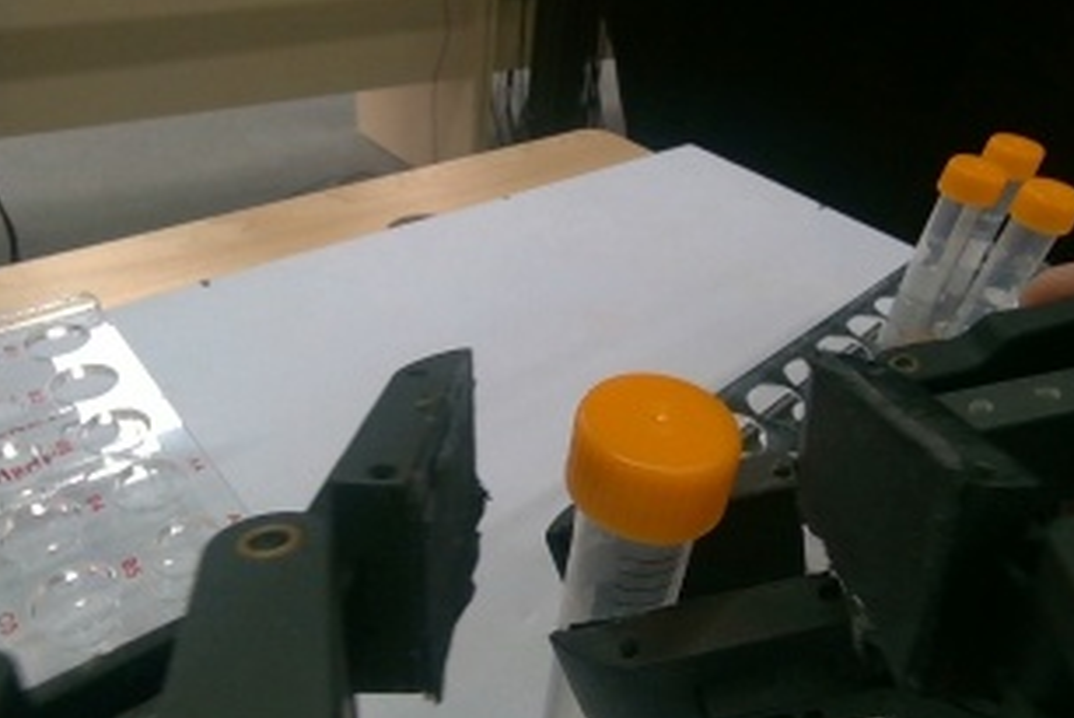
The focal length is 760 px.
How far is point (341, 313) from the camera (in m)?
0.377
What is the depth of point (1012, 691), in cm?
6.7
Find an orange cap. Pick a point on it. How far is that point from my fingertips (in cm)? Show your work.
Where the fingertips would meet: at (629, 412), depth ≈ 11.2 cm
Orange cap: at (652, 450), depth ≈ 9.2 cm
Ahead = object depth - fingertip depth = 9.2 - 11.2 = -2.0 cm
Right of the fingertips ≈ 0.1 cm
Down from the fingertips ≈ 0.4 cm
Straight-line distance = sqrt(ahead^2 + right^2 + down^2) = sqrt((-2.0)^2 + 0.1^2 + 0.4^2) = 2.0 cm
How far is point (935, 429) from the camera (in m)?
0.073
